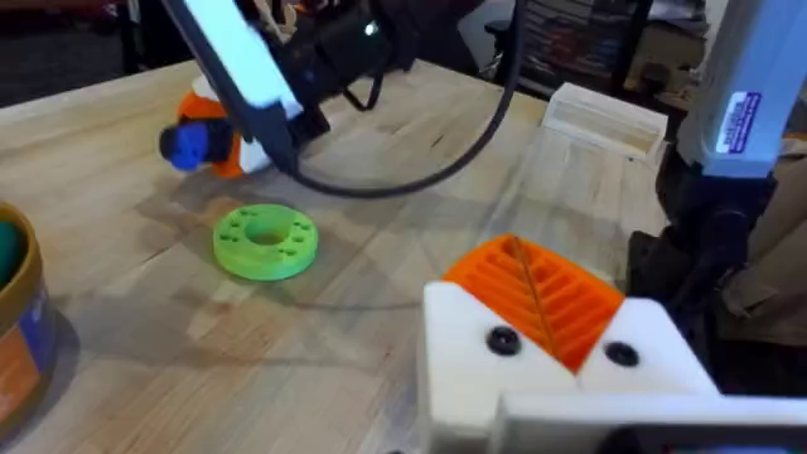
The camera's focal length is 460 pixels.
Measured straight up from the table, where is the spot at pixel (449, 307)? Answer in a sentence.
Relative to the table, the height of the spot at pixel (449, 307) is 0.216 m.
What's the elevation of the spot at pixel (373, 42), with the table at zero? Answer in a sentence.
Relative to the table, the height of the spot at pixel (373, 42) is 0.185 m.
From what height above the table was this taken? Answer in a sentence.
The lens's height over the table is 0.286 m.
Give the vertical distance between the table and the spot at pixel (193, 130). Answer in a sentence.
The spot at pixel (193, 130) is 0.070 m above the table.
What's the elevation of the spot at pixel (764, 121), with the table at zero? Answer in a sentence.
Measured up from the table, the spot at pixel (764, 121) is at 0.196 m.
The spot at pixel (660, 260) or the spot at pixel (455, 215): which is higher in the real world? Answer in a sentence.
The one that's higher is the spot at pixel (660, 260).
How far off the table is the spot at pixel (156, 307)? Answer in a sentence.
Relative to the table, the height of the spot at pixel (156, 307) is 0.000 m.
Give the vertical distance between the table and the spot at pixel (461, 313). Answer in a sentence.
Measured up from the table, the spot at pixel (461, 313) is at 0.216 m.
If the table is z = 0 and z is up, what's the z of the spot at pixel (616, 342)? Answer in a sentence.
The spot at pixel (616, 342) is 0.221 m above the table.
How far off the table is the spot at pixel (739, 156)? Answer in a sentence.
Measured up from the table, the spot at pixel (739, 156) is at 0.168 m.
